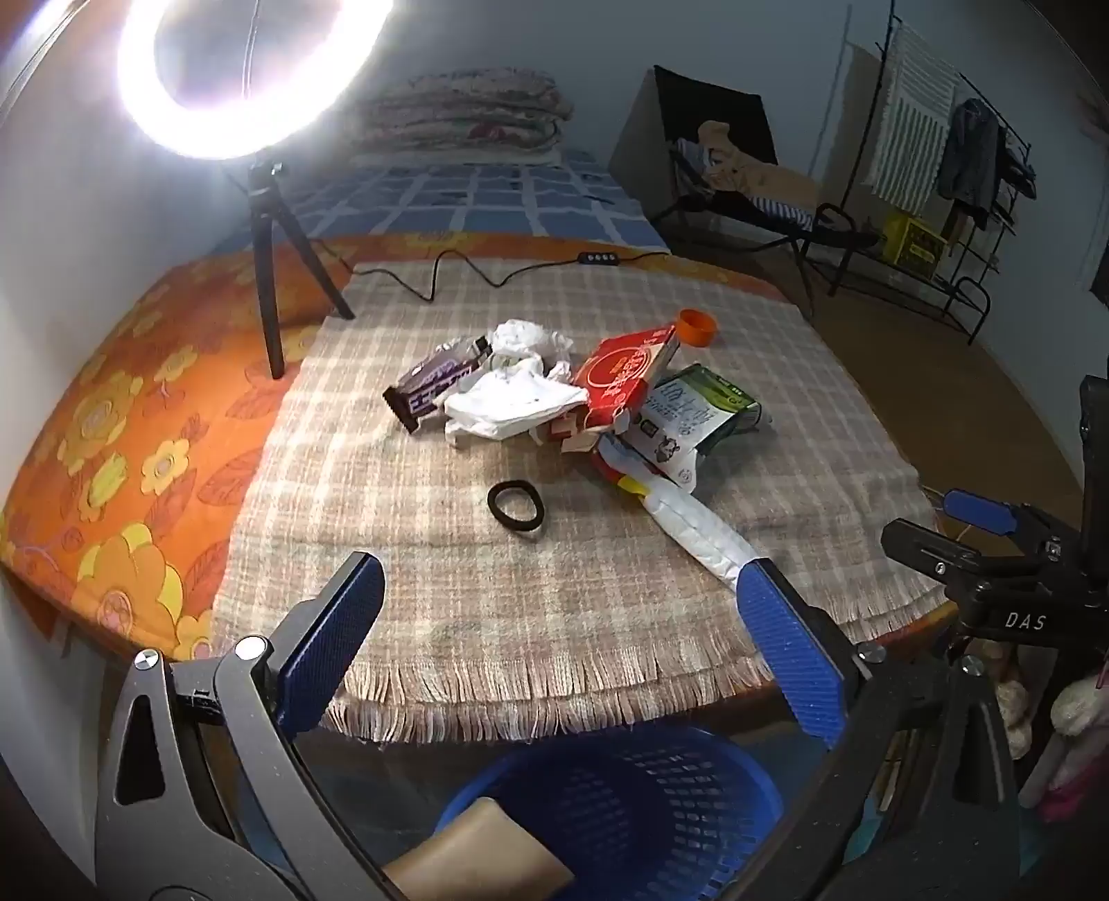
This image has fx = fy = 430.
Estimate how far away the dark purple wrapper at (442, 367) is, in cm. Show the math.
Physical size ~ 8.3 cm
Edge pixels: (395, 415), (473, 337)
Apparent size = sqrt((473 - 395)**2 + (415 - 337)**2) = 110 px
Distance = focal length * physical size / apparent size = 430 * 8.3 / 110 = 32.4 cm
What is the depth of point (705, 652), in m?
0.233
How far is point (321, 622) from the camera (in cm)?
7.5
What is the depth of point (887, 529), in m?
0.152
